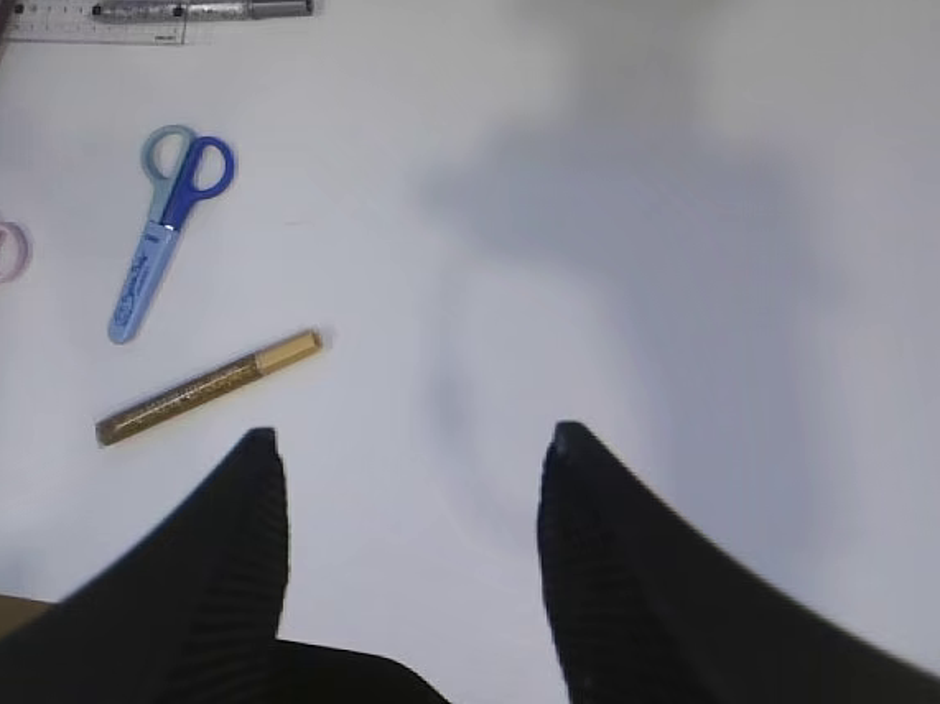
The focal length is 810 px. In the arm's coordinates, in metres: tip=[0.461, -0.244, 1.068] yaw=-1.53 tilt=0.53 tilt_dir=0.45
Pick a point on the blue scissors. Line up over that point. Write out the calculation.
Blue scissors: at (176, 193)
Spot straight below the gripper: (527, 359)
Offset right in the image ~ -0.189 m
Offset up in the image ~ 0.090 m
Image right, in the arm's axes = (cos(yaw), sin(yaw)) = (cos(-1.53), sin(-1.53)) = (0.041, -0.999)
Image up, in the arm's axes = (-sin(yaw), cos(yaw)) = (0.999, 0.041)
Move = offset right * image right + offset up * image up = -0.189 * (0.041, -0.999) + 0.090 * (0.999, 0.041) = (0.082, 0.193) m
New position = tip + move = (0.461, -0.244) + (0.082, 0.193) = (0.543, -0.051) m
Distance to move = sqrt(0.082**2 + 0.193**2) = 0.210 m
Lined up already (within 0.02 m)? 0.210 >= 0.02, so no
